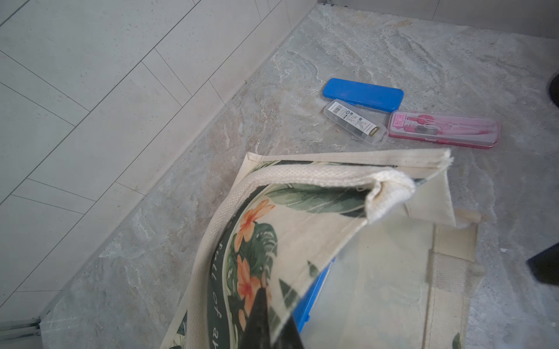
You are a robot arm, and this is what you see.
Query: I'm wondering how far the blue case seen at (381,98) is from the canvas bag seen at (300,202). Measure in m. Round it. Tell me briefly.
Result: 0.40 m or so.
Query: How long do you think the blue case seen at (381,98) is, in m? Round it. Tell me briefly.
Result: Roughly 0.16 m.
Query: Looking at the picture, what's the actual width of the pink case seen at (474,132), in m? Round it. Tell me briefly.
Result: Approximately 0.05 m.
